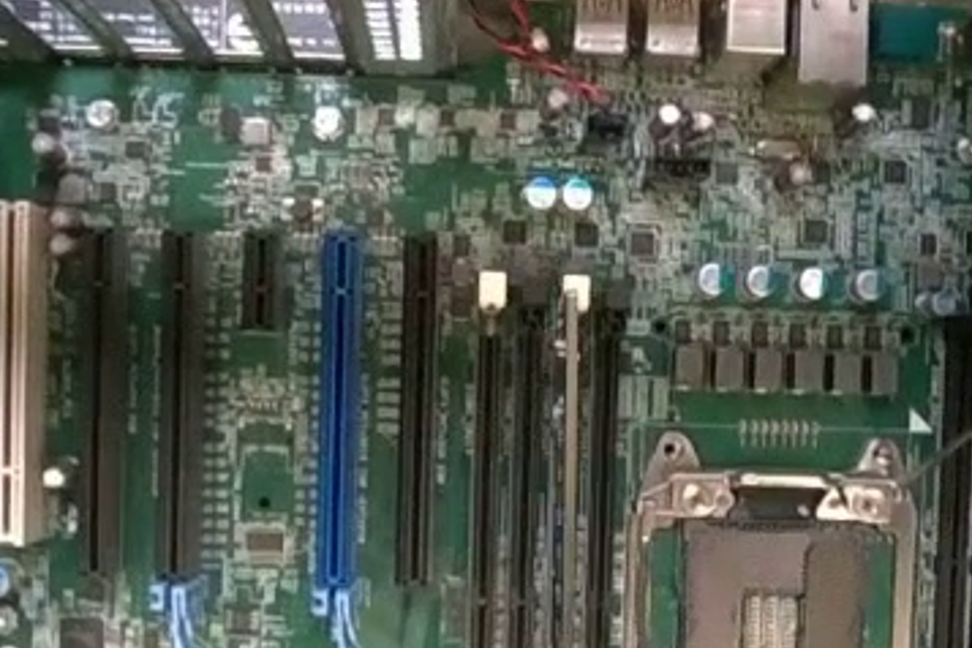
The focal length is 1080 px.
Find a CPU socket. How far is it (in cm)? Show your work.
Location: (766, 635)
Opposite edges: (626, 606), (912, 618)
Size in pixels = sqrt((912 - 626)**2 + (618 - 606)**2) = 286 px
Real size ~ 7.7 cm
Distance = focal length * real size / size in pixels = 1080 * 7.7 / 286 = 29.1 cm
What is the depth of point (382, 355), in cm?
28.1
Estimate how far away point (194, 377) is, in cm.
27.8
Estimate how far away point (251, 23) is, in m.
0.245
